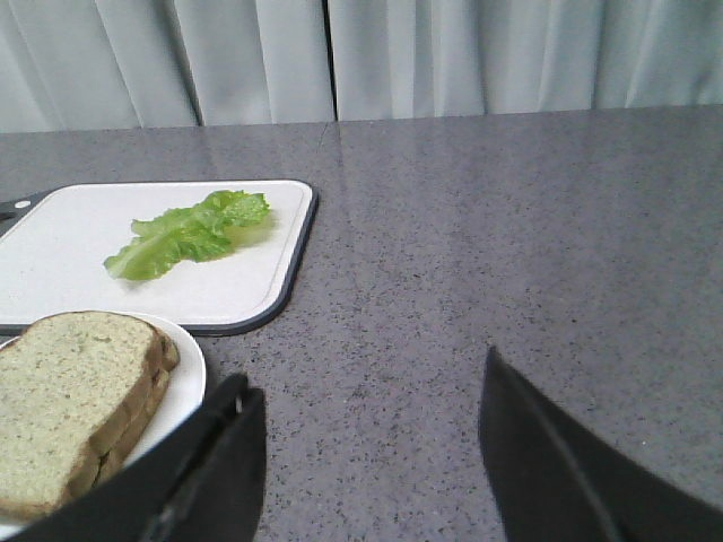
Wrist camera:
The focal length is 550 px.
Would an arrow drawn from the gripper pointing away from the lettuce aim to the right or left?
Answer:
right
Should a rope on the lettuce be pulled leftwards to centre it in the frame?
Answer:
no
